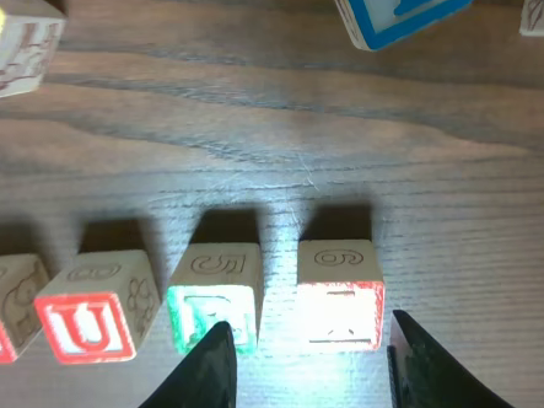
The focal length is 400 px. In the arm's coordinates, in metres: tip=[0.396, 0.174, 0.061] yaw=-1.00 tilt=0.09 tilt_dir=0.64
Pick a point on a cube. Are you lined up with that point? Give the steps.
Cube: pixel (98, 302)
Where the gripper would land: (302, 238)
Error right in the image ≈ -0.071 m
Error up in the image ≈ -0.014 m
Image right, in the arm's axes = (cos(yaw), sin(yaw)) = (cos(-1.00), sin(-1.00)) = (0.540, -0.841)
Image up, in the arm's axes = (-sin(yaw), cos(yaw)) = (0.841, 0.540)
Move = error right × image right + error up × image up = -0.071 × (0.540, -0.841) + (-0.014) × (0.841, 0.540) = (-0.050, 0.052) m
Target = tip + move = (0.396, 0.174) + (-0.050, 0.052) = (0.346, 0.226) m
Length of the move = √((-0.050)² + 0.052²) = 0.072 m
Lined up (within 0.02 m)? 0.072 ≥ 0.02, so no
